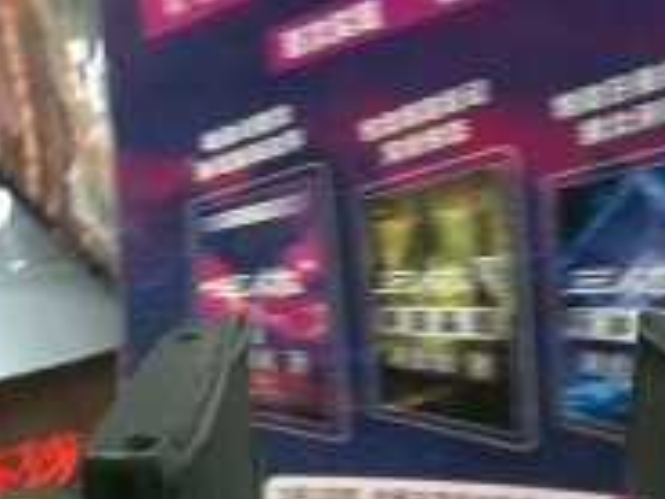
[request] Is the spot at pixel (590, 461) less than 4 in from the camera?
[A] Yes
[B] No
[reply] [B]
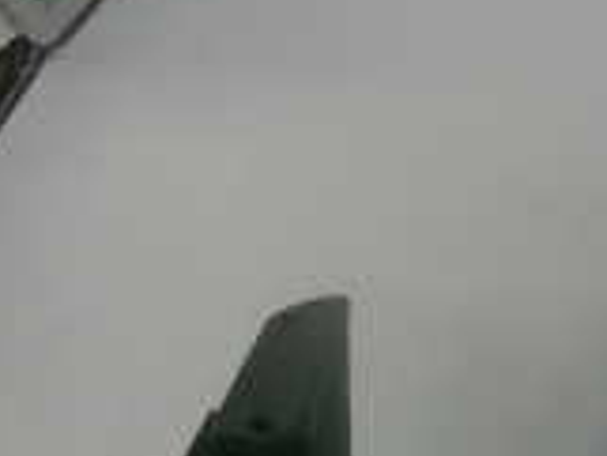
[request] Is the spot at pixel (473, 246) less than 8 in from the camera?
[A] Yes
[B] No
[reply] [A]
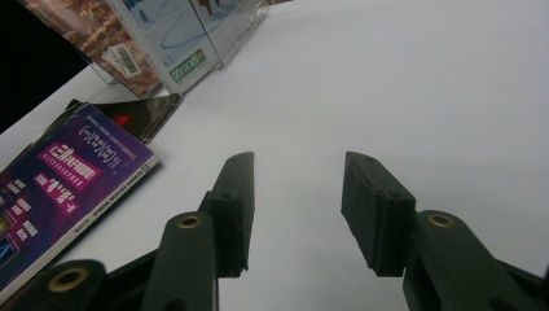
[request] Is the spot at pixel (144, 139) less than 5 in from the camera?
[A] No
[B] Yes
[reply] [A]
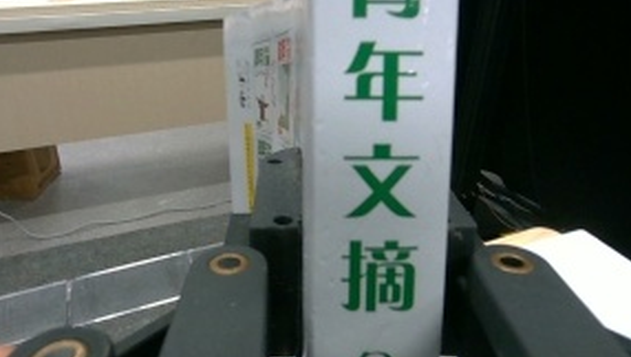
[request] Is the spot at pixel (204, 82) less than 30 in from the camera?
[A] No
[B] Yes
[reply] [A]
